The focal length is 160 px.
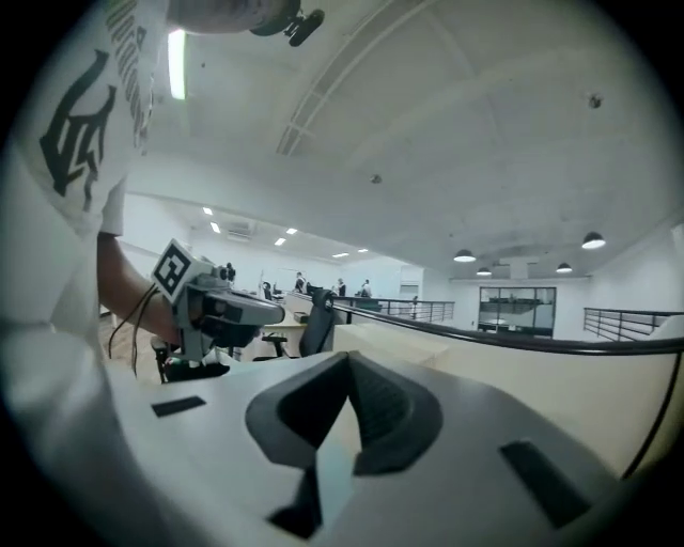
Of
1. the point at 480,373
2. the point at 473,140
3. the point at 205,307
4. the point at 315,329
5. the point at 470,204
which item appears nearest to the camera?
the point at 205,307

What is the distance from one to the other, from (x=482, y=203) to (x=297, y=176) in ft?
13.693

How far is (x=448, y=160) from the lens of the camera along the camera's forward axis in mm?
2299

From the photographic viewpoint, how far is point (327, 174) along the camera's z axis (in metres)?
2.867

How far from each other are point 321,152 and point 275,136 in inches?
34.28

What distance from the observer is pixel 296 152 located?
2.503m

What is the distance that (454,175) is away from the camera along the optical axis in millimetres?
2577

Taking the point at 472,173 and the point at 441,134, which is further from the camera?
the point at 472,173

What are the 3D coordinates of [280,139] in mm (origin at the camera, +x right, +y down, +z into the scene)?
(-1082, -2081, 2043)

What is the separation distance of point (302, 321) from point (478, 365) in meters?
1.533

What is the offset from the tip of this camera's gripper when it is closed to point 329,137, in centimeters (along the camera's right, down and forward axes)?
(-30.2, -226.5, 212.7)

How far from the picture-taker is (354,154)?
2.561m

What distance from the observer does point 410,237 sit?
4405 millimetres

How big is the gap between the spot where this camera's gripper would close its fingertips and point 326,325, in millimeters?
1107

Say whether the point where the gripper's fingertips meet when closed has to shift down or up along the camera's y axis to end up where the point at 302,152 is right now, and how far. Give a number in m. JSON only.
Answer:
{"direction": "up", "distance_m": 2.218}

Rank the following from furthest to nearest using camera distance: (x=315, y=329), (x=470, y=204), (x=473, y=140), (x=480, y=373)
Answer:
(x=470, y=204)
(x=473, y=140)
(x=315, y=329)
(x=480, y=373)

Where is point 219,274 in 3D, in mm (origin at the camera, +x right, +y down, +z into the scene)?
(-202, 8, 213)

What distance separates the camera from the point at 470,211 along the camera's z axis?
11.188ft

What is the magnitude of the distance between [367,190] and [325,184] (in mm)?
999

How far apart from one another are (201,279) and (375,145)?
122.14 inches

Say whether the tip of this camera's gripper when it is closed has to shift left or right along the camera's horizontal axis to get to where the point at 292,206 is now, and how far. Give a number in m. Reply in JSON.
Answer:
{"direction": "left", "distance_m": 0.982}

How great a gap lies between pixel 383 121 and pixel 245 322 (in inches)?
114.36

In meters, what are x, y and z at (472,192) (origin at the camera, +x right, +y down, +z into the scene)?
(2.779, -1.706, 2.846)

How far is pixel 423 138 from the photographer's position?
201.2 cm

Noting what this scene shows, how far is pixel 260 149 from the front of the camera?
2143mm

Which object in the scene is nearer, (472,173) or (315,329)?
(315,329)

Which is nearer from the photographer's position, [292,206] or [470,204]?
[292,206]
